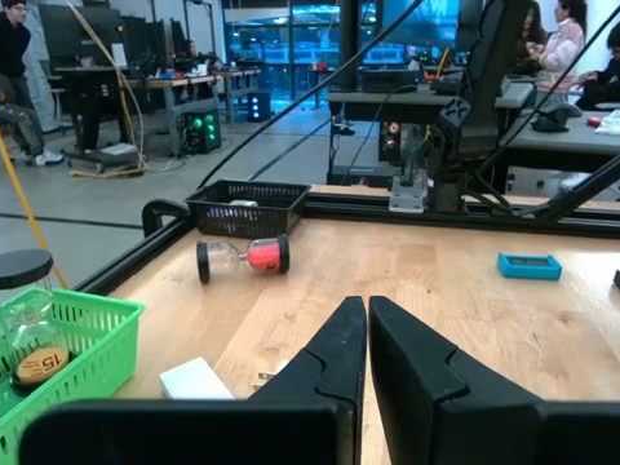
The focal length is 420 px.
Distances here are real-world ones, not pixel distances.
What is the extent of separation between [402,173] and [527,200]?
0.692 ft

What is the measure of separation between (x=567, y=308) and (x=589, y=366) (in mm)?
89

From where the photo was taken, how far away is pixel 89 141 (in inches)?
153.52

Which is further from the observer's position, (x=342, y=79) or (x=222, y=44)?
(x=222, y=44)

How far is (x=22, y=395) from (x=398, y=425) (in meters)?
0.333

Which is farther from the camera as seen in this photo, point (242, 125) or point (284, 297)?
point (242, 125)

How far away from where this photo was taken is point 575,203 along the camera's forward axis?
22.19 inches

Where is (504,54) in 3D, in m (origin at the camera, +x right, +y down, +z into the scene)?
(0.236, -0.216, 0.500)

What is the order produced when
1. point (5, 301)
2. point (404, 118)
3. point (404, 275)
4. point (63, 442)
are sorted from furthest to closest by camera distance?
1. point (404, 118)
2. point (404, 275)
3. point (5, 301)
4. point (63, 442)

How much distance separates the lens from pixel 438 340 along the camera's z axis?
0.078m

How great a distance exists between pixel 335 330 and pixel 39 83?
4.981 meters

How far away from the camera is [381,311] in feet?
0.307

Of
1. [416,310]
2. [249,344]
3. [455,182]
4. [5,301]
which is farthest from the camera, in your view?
[455,182]

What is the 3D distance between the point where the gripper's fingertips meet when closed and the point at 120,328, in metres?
0.247

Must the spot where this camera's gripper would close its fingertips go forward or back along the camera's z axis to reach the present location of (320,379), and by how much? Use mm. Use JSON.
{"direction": "back", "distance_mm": 46}

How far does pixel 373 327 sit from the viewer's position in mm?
92

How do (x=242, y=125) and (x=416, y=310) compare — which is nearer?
(x=416, y=310)

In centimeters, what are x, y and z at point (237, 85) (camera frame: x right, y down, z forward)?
(-81.7, -165.1, 475.1)

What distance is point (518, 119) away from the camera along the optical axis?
1.014m

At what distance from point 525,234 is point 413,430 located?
0.577 meters

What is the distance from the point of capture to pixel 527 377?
320 millimetres

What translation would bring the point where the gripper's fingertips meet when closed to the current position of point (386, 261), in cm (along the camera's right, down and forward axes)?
(8.0, 1.5, 39.9)

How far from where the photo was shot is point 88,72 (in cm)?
359.8

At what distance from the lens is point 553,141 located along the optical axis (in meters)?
0.848

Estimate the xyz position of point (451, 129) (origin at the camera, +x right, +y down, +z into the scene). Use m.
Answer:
(0.190, -0.138, 0.556)

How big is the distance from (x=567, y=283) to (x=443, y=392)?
0.473m

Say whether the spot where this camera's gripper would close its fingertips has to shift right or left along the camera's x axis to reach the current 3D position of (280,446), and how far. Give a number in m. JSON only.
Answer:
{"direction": "left", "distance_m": 0.016}
